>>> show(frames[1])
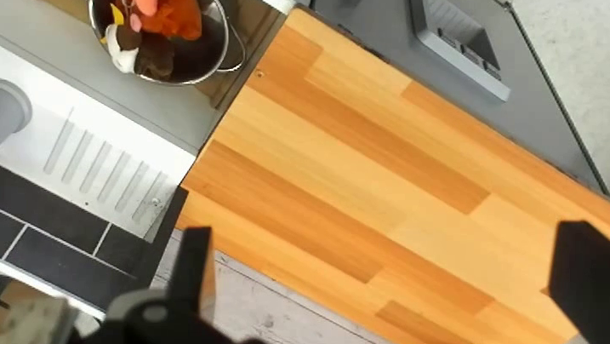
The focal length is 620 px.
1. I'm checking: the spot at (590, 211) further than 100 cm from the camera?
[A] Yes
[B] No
B
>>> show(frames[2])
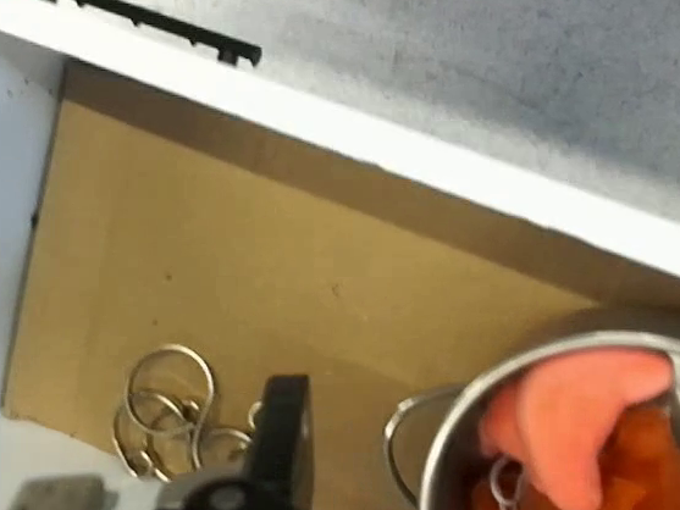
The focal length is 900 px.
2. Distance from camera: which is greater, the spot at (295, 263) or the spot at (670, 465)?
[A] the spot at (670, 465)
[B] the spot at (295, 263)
B
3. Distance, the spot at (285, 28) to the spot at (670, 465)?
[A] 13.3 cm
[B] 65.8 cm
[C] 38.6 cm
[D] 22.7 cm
B
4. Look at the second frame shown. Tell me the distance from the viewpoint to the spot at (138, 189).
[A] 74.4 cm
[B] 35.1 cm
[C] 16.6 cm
B
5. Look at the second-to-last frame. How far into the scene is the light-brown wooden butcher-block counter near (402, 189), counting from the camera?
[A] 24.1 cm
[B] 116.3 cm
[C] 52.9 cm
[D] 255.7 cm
C
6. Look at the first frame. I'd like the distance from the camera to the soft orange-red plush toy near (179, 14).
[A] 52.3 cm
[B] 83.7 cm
A
